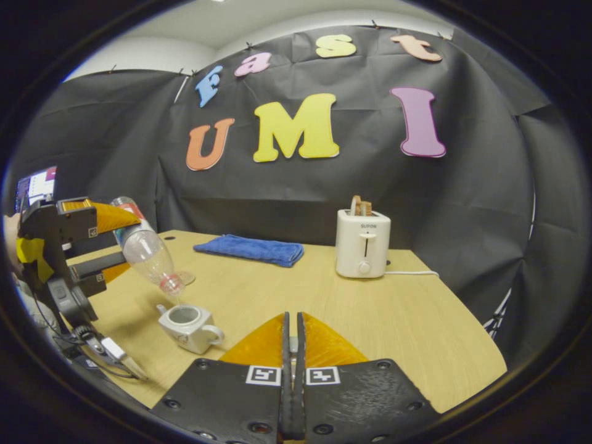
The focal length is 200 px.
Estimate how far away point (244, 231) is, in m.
0.84
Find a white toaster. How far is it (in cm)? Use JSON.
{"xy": [362, 243], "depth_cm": 42.2}
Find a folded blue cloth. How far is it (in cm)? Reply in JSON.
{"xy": [248, 249], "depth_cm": 61.0}
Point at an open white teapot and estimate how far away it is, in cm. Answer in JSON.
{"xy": [187, 326], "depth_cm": 17.5}
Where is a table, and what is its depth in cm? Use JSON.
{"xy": [393, 320], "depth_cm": 26.8}
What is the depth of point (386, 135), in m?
0.52
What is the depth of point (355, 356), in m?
0.08
